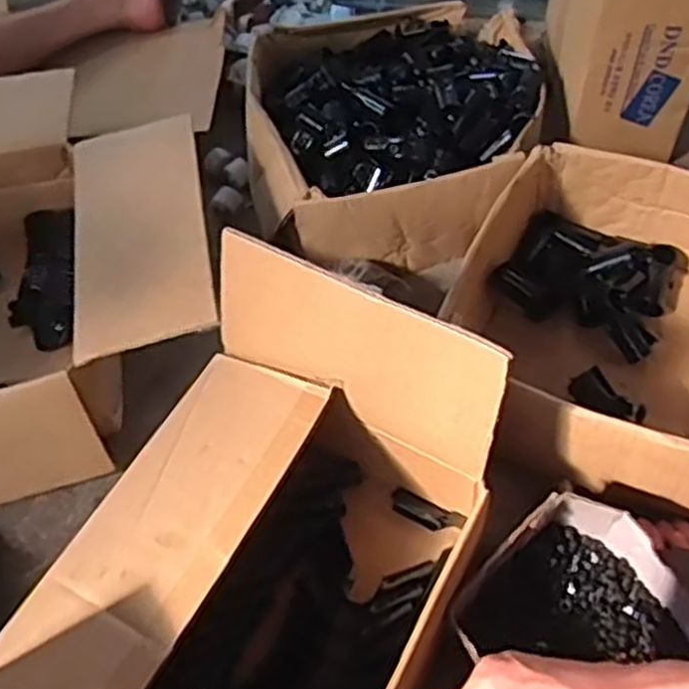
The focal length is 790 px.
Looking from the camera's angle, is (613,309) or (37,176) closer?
(613,309)

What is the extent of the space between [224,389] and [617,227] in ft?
1.58

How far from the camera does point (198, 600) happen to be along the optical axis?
61.0cm

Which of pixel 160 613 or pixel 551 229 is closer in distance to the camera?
pixel 160 613

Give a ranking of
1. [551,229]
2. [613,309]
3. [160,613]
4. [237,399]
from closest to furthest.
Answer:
[160,613], [237,399], [613,309], [551,229]

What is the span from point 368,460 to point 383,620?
13.9cm

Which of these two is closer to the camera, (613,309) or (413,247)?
(613,309)

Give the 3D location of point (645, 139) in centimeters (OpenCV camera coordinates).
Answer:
(37.1, -25.1, 91.8)

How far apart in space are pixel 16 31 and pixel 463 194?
676 millimetres

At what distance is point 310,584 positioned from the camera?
73.9cm

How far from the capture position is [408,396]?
651mm

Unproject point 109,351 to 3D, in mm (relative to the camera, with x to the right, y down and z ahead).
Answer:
(-212, 2, 760)

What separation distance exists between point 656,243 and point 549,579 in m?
0.39

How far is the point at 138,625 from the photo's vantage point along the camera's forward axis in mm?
615

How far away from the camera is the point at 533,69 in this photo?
0.93m

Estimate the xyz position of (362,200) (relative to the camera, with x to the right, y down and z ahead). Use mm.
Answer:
(20, -156, 837)

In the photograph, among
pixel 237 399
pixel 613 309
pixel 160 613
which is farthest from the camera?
pixel 613 309

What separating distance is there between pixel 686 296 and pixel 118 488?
0.61 metres

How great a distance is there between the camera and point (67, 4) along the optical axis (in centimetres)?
109.1

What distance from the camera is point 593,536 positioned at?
2.369 ft

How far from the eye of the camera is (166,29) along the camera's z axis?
1.11 meters

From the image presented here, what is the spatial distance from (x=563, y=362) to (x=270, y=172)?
39.0 cm

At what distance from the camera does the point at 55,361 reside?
2.937ft
